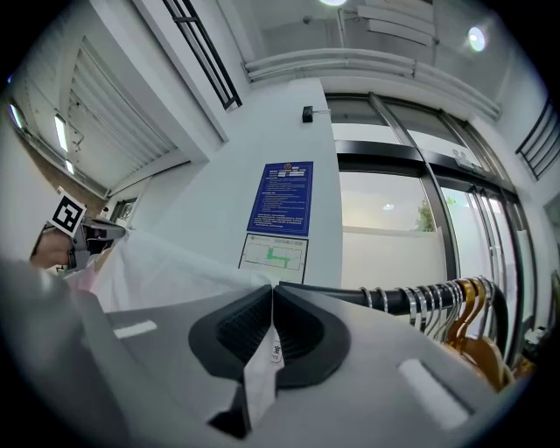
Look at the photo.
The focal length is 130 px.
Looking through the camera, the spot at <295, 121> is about ninety-six centimetres away.
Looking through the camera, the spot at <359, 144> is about one hundred centimetres away.
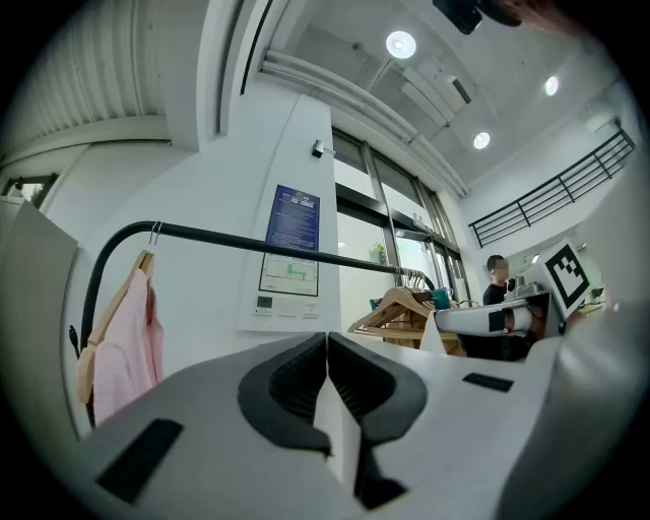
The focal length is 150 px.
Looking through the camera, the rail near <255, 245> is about twenty-nine centimetres away.
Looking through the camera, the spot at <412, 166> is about three hundred five centimetres away.
